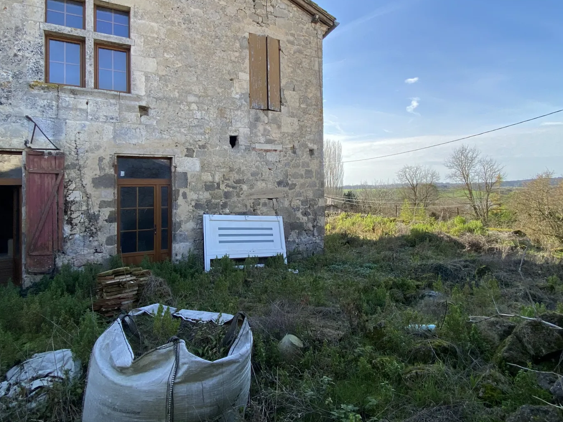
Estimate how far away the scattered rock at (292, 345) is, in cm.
355.9
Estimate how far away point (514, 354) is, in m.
3.271
